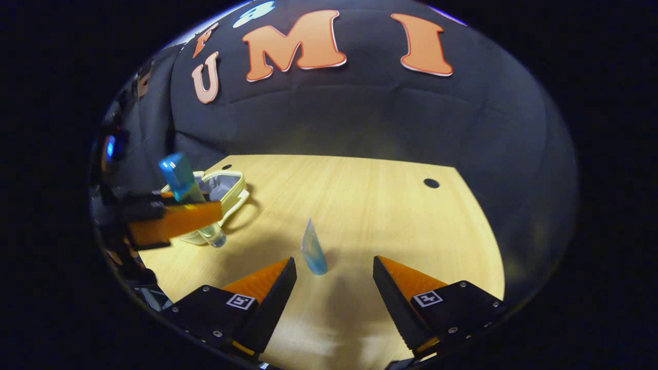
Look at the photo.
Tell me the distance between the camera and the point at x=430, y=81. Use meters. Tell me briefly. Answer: Looks like 0.331 metres.
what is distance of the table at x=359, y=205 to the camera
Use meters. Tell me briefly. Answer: Somewhere near 0.419 metres.
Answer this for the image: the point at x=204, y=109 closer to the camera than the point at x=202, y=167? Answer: yes
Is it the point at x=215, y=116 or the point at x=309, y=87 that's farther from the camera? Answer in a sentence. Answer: My answer is the point at x=215, y=116.
